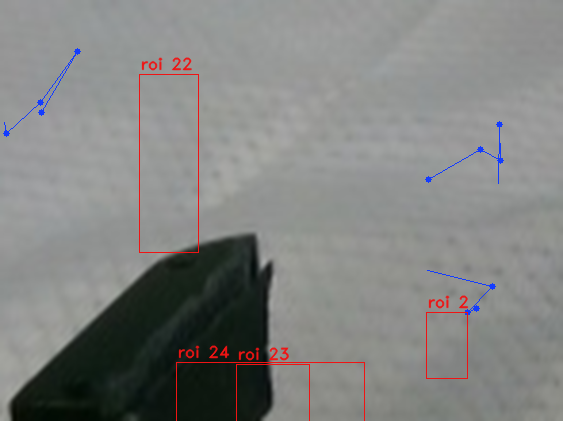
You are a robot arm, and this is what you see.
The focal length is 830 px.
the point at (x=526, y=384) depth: 7 in
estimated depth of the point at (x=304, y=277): 8 in
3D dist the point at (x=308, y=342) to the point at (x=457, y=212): 2 in
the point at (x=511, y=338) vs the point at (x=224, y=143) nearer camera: the point at (x=511, y=338)
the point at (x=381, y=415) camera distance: 7 in
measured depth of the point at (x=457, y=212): 8 in
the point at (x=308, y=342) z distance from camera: 7 in
